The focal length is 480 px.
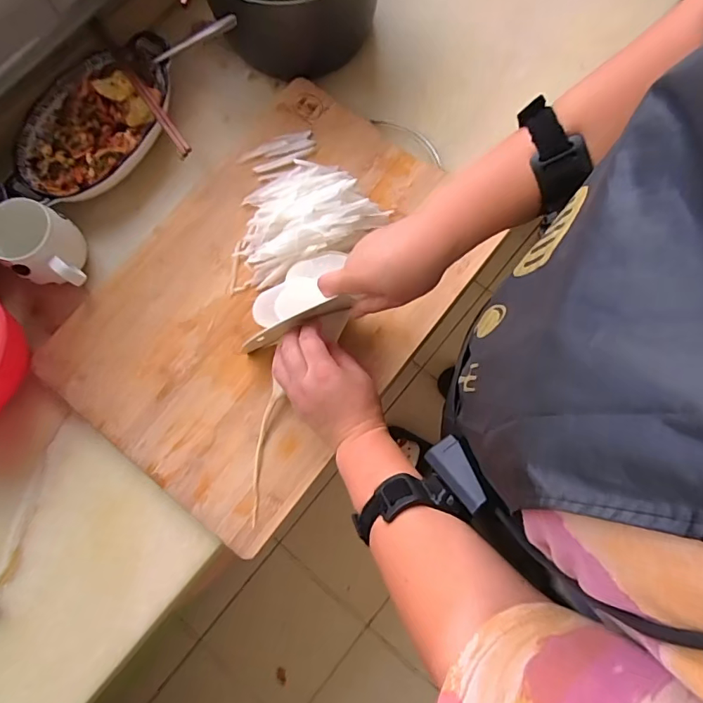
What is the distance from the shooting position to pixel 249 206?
0.569m

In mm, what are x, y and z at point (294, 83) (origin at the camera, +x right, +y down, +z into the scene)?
(-72, -343, 613)

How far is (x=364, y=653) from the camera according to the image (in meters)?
1.262

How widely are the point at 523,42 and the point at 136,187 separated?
22.19 inches

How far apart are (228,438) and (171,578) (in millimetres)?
156

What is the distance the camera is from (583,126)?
0.320 meters

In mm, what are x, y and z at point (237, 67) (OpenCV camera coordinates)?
(-154, -385, 649)

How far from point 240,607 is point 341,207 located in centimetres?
110.1

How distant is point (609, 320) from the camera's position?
0.584 ft

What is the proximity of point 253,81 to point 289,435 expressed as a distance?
46.5cm

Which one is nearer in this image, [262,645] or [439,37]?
[439,37]

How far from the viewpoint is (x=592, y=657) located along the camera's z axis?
19.8 cm

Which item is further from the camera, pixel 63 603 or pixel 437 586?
pixel 63 603

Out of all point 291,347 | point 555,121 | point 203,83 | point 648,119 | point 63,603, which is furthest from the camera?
point 203,83

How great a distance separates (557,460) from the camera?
0.565ft

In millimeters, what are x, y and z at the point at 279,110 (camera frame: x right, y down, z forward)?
(-91, -306, 609)

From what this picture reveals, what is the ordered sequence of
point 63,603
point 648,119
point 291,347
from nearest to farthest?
point 648,119 < point 291,347 < point 63,603

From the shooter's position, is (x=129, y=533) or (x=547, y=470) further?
(x=129, y=533)

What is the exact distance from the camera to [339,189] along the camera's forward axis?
0.531 metres

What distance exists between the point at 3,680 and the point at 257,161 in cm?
63.6

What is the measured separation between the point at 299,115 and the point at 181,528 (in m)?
0.514

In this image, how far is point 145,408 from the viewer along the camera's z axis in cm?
53.2

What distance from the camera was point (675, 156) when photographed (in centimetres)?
18.0
